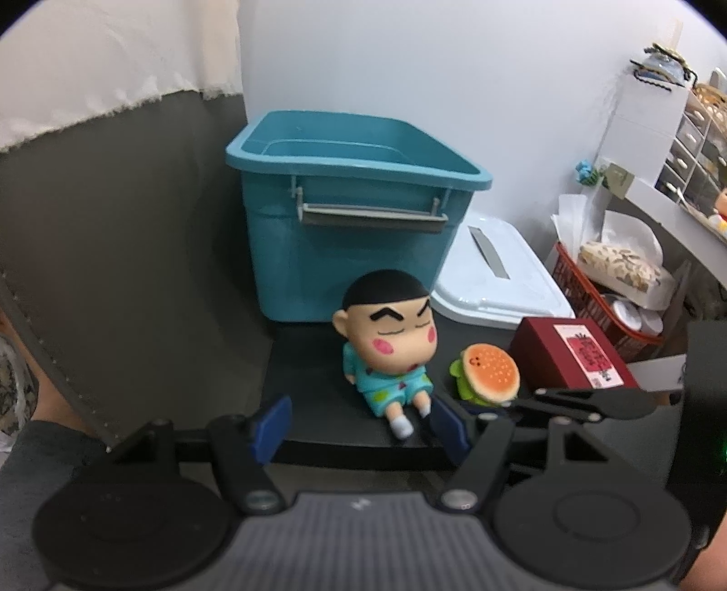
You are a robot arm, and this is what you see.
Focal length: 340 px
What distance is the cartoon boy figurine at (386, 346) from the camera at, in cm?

20.6 centimetres

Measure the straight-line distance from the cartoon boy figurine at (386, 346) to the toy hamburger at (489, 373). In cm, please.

9.4 centimetres

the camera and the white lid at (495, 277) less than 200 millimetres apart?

No

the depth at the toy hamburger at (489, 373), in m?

0.243 metres

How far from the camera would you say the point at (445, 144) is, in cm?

29.0 centimetres

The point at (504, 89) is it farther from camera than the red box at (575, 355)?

Yes

